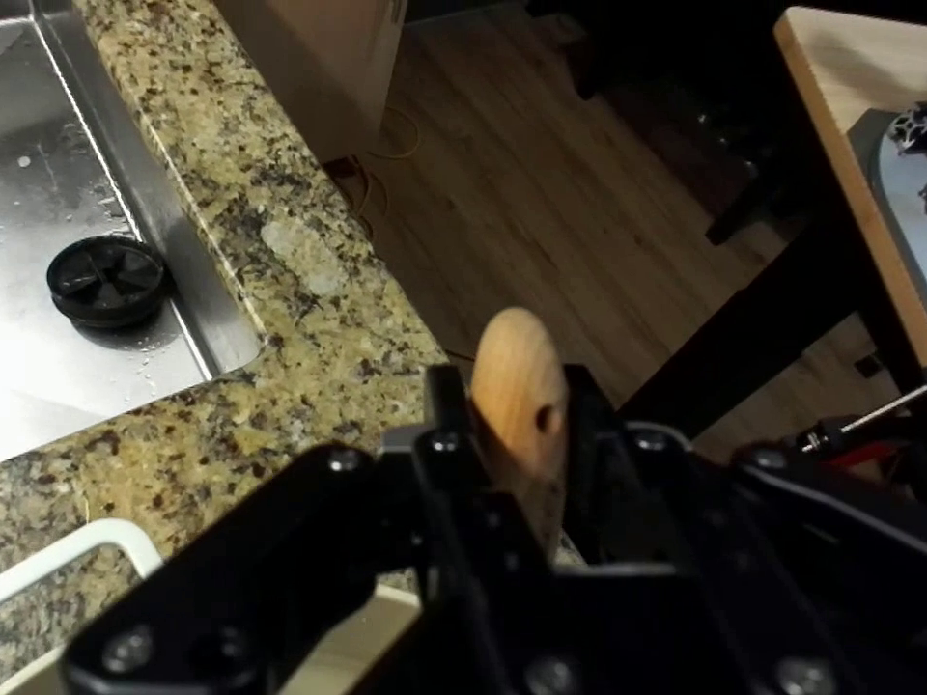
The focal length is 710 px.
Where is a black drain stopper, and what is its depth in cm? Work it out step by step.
Pixel: (106, 280)
Opposite edges: (51, 293), (168, 272)
Apparent span = √((168 − 51)² + (293 − 272)²) = 119 px
True span ≈ 8.5 cm
Depth = focal length × true span / apparent span = 710 × 8.5 / 119 = 50.7 cm
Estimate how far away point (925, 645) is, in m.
0.10
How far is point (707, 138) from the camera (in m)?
1.91
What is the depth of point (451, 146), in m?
1.74
